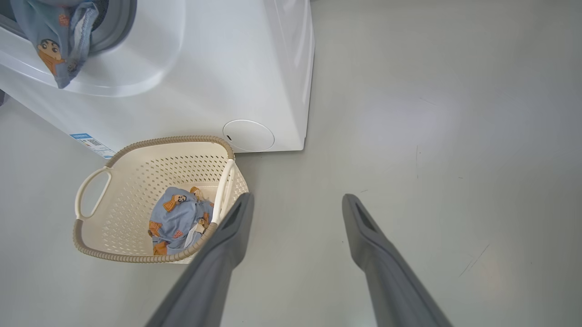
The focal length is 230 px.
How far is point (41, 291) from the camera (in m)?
0.476
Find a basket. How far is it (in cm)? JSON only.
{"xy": [127, 181], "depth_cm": 46.2}
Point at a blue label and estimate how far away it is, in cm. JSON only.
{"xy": [88, 141], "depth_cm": 55.2}
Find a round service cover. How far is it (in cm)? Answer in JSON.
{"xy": [248, 136], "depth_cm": 46.2}
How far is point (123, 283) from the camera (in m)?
0.447
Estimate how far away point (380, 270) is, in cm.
6.9
